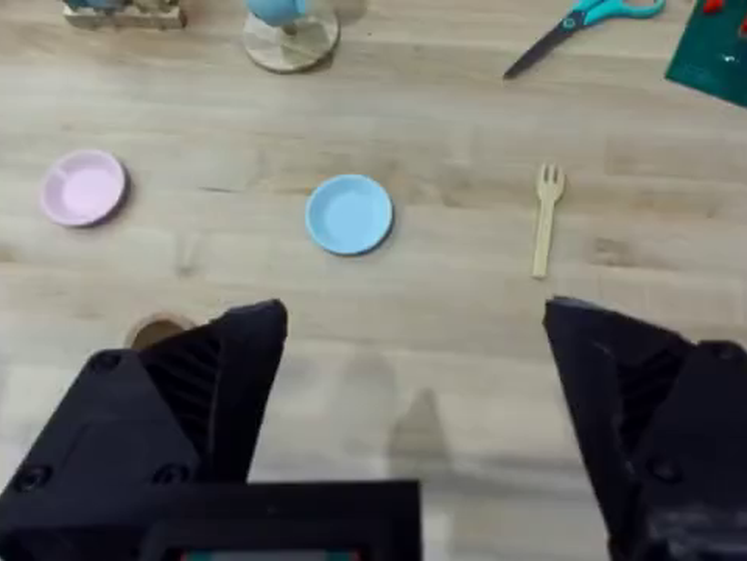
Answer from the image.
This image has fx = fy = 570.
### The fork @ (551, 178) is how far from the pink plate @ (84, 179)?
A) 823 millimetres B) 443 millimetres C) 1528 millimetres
B

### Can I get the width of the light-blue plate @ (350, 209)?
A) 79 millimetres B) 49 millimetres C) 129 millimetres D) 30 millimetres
A

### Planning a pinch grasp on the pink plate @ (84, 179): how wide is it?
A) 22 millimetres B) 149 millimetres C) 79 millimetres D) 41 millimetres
C

